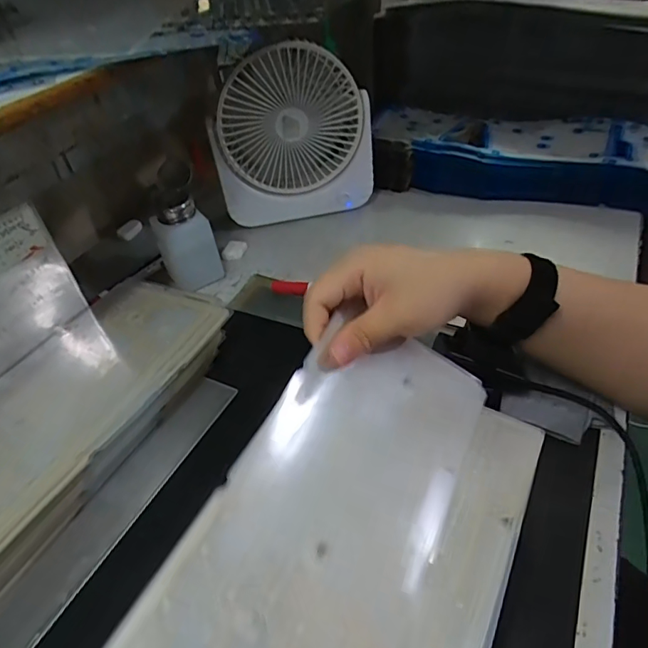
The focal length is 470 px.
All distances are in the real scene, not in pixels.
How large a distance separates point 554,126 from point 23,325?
682mm

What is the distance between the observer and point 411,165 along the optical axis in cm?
63.6

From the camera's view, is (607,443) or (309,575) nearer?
(309,575)

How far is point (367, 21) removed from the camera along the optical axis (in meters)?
0.637

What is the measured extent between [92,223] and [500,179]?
1.840 ft

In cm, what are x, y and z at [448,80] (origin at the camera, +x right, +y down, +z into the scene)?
(19.1, -37.2, 72.1)

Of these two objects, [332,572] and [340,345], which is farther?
[340,345]

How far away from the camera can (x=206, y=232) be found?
514 mm

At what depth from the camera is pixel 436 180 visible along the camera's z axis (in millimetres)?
644

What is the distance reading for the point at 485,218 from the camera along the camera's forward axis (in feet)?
2.017

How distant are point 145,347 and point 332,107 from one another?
361mm

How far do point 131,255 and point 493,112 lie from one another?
0.565 meters

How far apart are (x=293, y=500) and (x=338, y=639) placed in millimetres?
69

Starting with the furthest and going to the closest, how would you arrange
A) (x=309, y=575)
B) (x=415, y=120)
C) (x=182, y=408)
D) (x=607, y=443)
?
1. (x=415, y=120)
2. (x=182, y=408)
3. (x=607, y=443)
4. (x=309, y=575)

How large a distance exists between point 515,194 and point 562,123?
13.3 cm

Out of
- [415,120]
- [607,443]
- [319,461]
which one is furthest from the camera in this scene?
[415,120]

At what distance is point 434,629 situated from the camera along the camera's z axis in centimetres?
24.6

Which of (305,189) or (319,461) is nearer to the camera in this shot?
(319,461)

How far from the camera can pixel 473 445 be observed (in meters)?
0.323

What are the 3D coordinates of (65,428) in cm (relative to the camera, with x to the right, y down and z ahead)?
(-19.2, 7.8, 35.1)

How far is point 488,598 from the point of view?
259mm

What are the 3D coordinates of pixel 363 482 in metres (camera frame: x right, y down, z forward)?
(0.024, 0.096, 0.286)

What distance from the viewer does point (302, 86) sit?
0.521 meters
